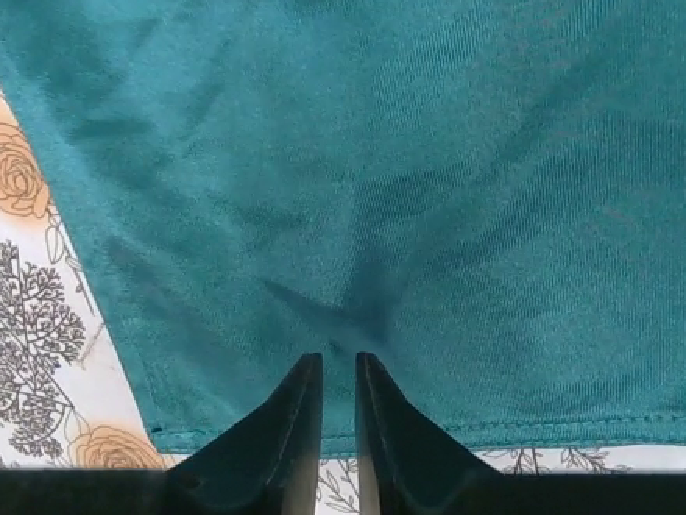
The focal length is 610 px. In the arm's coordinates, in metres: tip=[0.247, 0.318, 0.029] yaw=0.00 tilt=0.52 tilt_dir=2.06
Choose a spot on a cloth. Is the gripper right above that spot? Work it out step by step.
Cloth: at (510, 152)
Where the gripper would land: (349, 345)
Gap right in the picture: about 0.035 m
Gap up in the picture: about 0.053 m
Picture right, in the arm's axes = (cos(yaw), sin(yaw)) = (cos(0.00), sin(0.00)) = (1.000, 0.000)
Picture up, in the arm's axes = (-sin(yaw), cos(yaw)) = (0.000, 1.000)
Move = gap right * picture right + gap up * picture up = 0.035 * (1.000, 0.000) + 0.053 * (0.000, 1.000) = (0.035, 0.053) m
New position = tip + move = (0.247, 0.318) + (0.035, 0.053) = (0.282, 0.371) m
Distance to move = sqrt(0.035^2 + 0.053^2) = 0.064 m
Lined up (within 0.02 m)? 0.064 >= 0.02, so no
